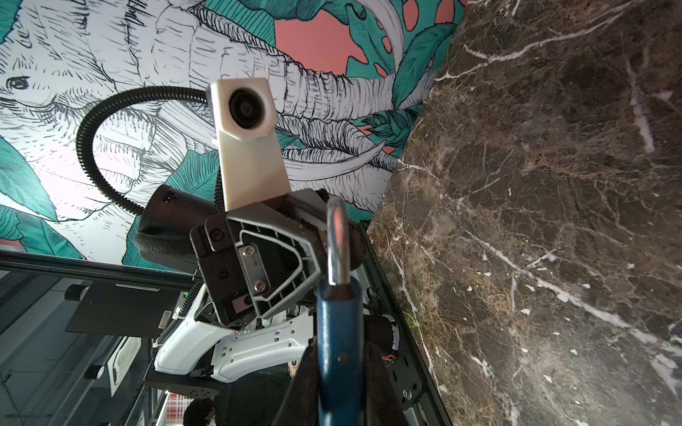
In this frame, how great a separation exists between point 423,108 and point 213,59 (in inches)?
16.44

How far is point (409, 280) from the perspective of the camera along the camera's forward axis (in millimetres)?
429

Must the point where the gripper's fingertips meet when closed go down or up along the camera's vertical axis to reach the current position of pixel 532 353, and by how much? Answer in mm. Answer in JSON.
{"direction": "down", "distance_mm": 69}

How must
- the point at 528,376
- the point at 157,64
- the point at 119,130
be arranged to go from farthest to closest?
the point at 119,130 > the point at 157,64 > the point at 528,376

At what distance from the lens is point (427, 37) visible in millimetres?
495

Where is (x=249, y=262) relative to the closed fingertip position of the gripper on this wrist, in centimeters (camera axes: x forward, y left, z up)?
(4.5, 5.1, 2.8)

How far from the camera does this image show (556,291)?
0.22 m

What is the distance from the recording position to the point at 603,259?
7.79 inches

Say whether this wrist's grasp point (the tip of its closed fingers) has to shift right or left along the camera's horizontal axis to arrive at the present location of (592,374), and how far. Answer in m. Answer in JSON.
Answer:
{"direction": "right", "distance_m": 0.204}

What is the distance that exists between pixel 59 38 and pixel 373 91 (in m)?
0.56

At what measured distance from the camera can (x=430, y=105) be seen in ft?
1.55

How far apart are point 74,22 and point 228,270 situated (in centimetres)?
54.6

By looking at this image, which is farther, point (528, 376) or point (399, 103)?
point (399, 103)

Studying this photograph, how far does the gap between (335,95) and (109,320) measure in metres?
0.84

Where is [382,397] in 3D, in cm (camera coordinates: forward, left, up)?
(6.4, -1.2, -4.4)

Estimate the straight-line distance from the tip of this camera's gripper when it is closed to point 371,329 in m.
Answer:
0.34

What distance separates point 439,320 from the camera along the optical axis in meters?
0.35

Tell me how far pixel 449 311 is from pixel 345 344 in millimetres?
315

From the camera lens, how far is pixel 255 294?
0.458 ft

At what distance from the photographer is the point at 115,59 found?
425 mm

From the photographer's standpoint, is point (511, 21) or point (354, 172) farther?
point (354, 172)

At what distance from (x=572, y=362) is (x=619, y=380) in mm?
28

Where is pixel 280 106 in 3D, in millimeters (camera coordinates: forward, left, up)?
(508, 124, 228)

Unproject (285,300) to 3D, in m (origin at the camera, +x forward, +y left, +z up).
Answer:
(0.122, 0.027, -0.038)

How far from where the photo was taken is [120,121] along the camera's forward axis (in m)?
0.47

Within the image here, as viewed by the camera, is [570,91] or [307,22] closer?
[570,91]

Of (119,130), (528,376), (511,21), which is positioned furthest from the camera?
(119,130)
